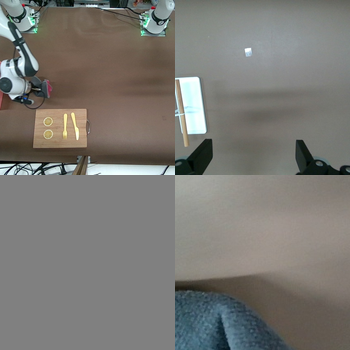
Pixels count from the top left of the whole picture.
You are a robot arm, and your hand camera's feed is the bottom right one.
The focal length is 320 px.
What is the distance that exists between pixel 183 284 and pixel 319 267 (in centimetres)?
6.8

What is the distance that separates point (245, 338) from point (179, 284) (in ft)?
0.192

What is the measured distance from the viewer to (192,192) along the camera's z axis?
14.6cm

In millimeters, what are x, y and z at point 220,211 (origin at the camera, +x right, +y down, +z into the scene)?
(-19, -23, 148)

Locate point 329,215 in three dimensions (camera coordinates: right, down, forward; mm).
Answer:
(30, -21, 143)

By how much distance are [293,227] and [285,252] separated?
1.3cm

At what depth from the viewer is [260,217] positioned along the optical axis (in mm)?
147

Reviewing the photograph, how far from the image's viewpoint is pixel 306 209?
14.3cm

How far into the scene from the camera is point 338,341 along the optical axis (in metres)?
0.167

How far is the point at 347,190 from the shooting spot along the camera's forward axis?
5.44 inches

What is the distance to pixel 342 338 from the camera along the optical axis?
0.545 feet

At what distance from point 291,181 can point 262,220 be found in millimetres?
22

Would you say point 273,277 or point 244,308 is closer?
point 244,308

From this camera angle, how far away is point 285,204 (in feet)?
0.471

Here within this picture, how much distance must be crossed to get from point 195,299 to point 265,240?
4.2 centimetres

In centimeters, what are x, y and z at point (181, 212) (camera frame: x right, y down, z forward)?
(-3.6, -2.3, 15.0)

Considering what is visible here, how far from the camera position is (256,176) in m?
0.140

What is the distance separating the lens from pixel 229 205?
14.7cm

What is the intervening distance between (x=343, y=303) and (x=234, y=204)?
0.072 meters
